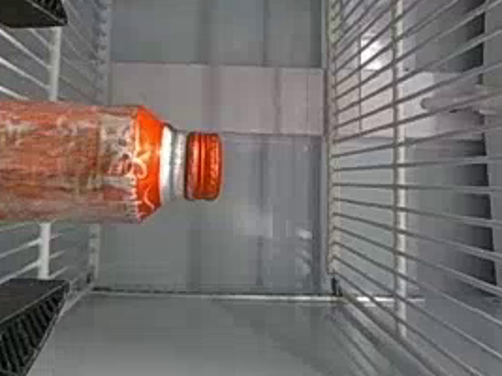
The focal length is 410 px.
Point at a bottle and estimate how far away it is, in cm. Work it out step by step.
Pixel: (59, 160)
Endpoints: (86, 221), (89, 106)
Apparent size = sqrt((89 - 86)^2 + (221 - 106)^2) = 115 px
Physical size: about 5.8 cm
Depth = focal length * physical size / apparent size = 410 * 5.8 / 115 = 20.7 cm
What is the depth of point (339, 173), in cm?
50.1
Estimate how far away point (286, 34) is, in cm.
52.0
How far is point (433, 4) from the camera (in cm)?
52.0
